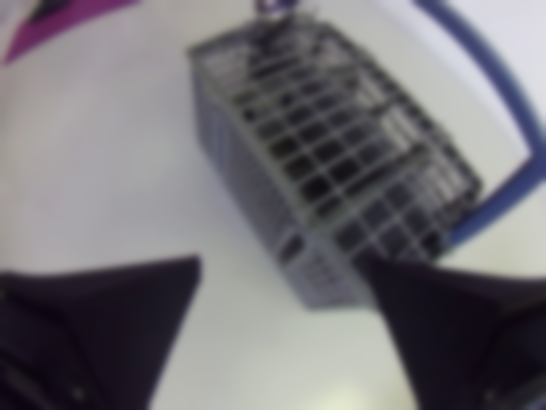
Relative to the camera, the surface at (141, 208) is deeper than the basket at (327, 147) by 85 mm.
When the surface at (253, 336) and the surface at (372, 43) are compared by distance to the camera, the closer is the surface at (253, 336).
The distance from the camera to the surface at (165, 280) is 84 mm.
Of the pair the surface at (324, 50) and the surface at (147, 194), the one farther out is the surface at (147, 194).
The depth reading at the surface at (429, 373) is 61 mm.
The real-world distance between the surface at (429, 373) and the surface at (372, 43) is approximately 544 mm.
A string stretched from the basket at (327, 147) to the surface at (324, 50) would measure 104 mm.
